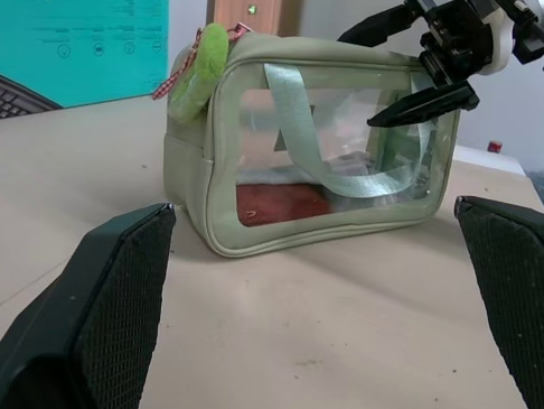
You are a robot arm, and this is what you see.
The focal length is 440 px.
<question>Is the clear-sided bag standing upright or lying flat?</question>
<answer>Standing upright</answer>
<question>Estimate the distance between the camera and the spot at (297, 258).</question>
<answer>roughly 365 mm</answer>
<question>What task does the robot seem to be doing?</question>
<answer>It seems to be reaching for or handling the green bag on the table.</answer>
<question>Find the distance between the spot at (423, 59) and the spot at (499, 240).</question>
<answer>roughly 327 mm</answer>
<question>Compute the depth difference, the pouch near (311, 158) minus the keychain near (199, 73).</question>
<answer>roughly 59 mm</answer>
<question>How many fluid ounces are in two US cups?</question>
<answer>16 fluid ounces</answer>
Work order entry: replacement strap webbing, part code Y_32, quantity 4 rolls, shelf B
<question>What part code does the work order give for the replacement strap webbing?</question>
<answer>The part code for the strap webbing is Y_32.</answer>
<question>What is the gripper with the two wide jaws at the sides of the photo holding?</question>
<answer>It isn't holding anything; its jaws are open and empty.</answer>
<question>Are the camera and the spot at (231, 253) more than 660 mm apart? (yes/no)</question>
<answer>no</answer>
